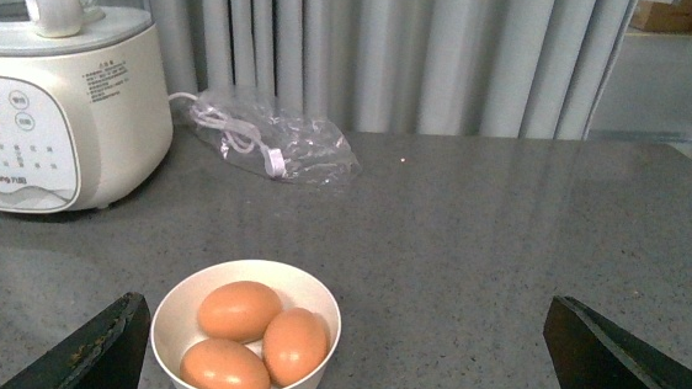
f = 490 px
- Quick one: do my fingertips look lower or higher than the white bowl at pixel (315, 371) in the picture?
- Higher
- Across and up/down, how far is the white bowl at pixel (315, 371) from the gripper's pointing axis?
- Right by 0.2 centimeters, then down by 16.1 centimeters
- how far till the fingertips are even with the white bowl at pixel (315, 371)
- About 12.2 centimeters
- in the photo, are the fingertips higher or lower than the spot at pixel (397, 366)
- Higher
